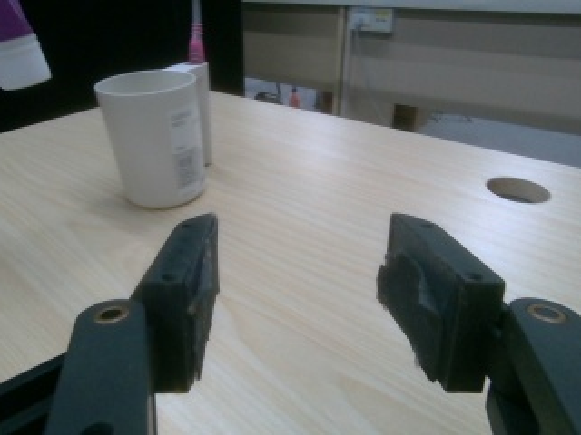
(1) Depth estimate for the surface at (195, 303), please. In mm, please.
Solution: 75 millimeters.
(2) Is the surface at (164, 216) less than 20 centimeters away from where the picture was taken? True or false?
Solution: False.
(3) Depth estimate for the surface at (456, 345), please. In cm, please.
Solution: 7.5 centimeters.
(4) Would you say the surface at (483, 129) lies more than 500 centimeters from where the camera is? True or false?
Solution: False.
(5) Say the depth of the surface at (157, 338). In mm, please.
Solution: 71 millimeters.
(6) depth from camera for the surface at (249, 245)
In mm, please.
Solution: 281 millimeters.
